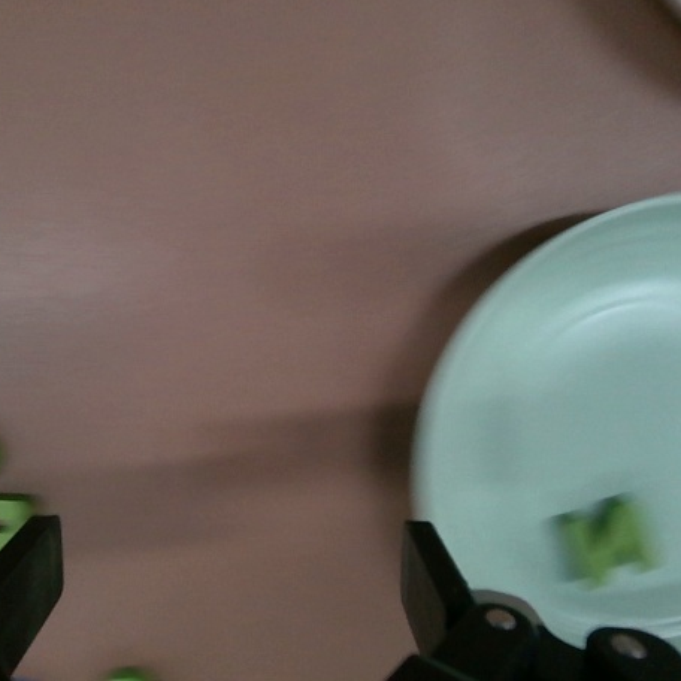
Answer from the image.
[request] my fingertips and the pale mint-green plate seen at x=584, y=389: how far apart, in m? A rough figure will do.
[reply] 0.16 m
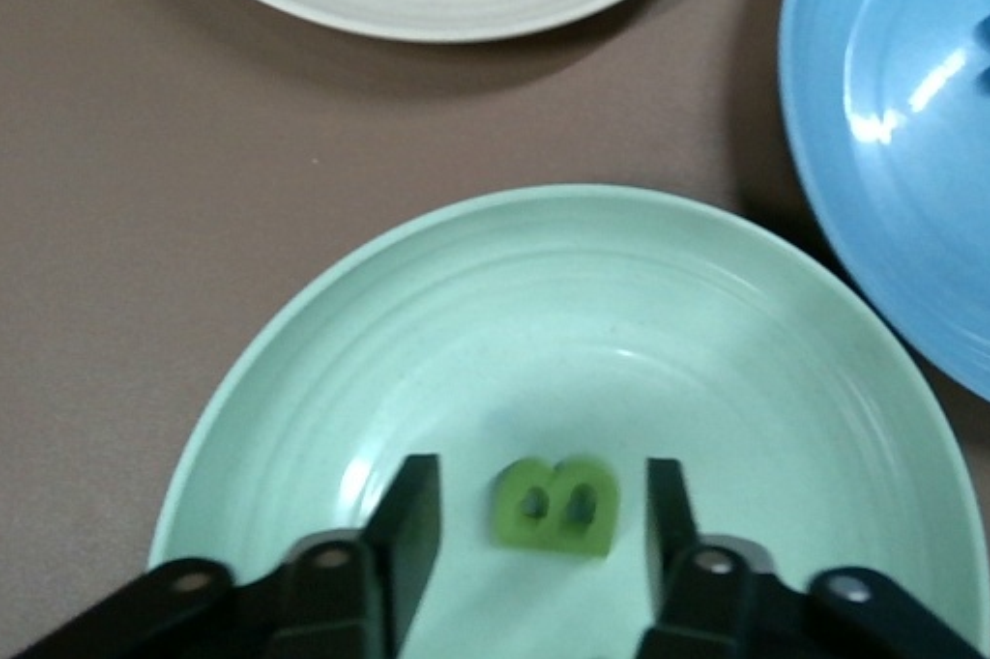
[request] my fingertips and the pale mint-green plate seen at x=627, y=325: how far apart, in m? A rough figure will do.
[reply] 0.06 m
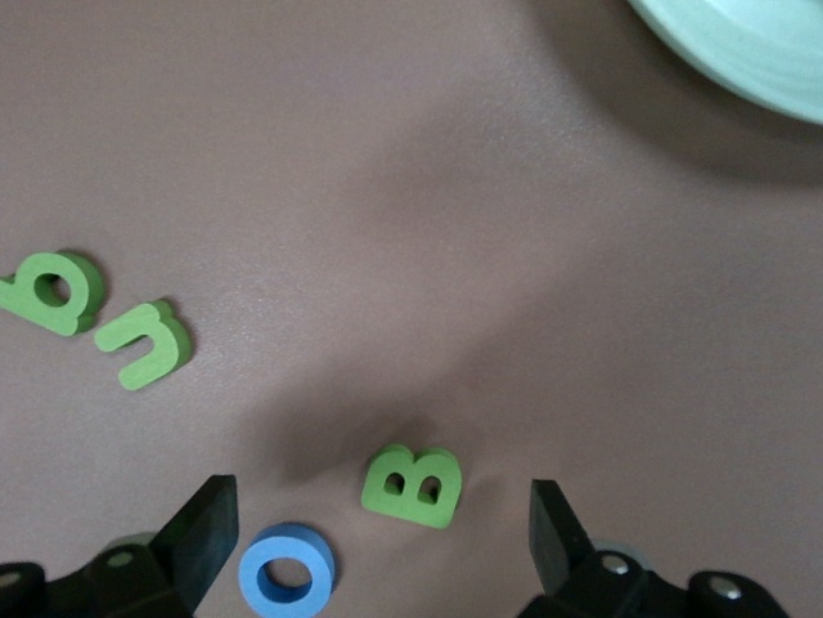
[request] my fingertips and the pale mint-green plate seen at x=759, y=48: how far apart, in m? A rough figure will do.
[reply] 0.18 m
